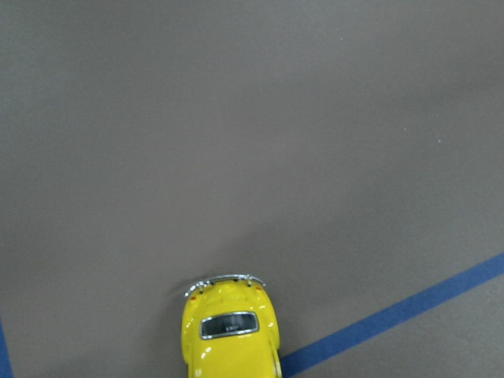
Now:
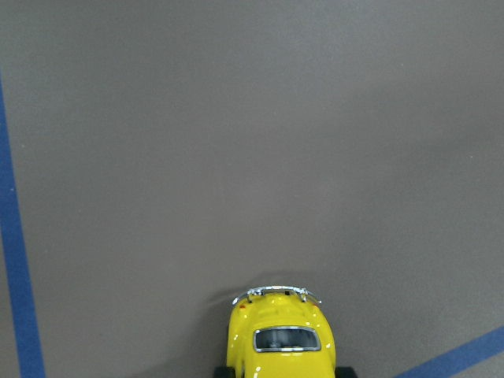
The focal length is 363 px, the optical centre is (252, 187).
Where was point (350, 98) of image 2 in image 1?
[289, 77]
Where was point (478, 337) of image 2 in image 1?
[401, 300]
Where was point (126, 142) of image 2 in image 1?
[72, 137]
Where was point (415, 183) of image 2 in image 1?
[349, 159]
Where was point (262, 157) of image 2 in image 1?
[201, 143]
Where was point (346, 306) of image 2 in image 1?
[278, 279]
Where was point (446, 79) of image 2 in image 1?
[388, 50]
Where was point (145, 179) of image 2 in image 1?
[90, 172]
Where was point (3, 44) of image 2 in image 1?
out of view
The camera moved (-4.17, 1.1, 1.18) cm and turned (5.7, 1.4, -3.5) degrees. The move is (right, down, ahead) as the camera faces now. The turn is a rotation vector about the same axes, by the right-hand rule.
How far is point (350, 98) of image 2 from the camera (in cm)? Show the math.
Same point in image 1: (289, 77)
Lens distortion: small
Without the rotation = (289, 77) rotated by (-5.7, -1.4, 3.5) degrees = (285, 118)
Parallax in x = 285 - 350 = -65 px
Pixels from centre = 285 - 252 = 33 px
Depth = (focal length * move right - pixels from centre * move ahead) / parallax = (363 * (-4.17) - 33 * 1.18) / (-65) = (-1513.71 - 38.94) / (-65) = -1552.65 / (-65) = 23.9 cm
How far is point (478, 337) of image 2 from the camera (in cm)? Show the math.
Same point in image 1: (401, 300)
Lens distortion: small
Without the rotation = (401, 300) rotated by (-5.7, -1.4, 3.5) degrees = (388, 349)
Parallax in x = 388 - 478 = -90 px
Pixels from centre = 388 - 252 = 136 px
Depth = (focal length * move right - pixels from centre * move ahead) / parallax = (363 * (-4.17) - 136 * 1.18) / (-90) = (-1513.71 - 160.48) / (-90) = -1674.19 / (-90) = 18.6 cm
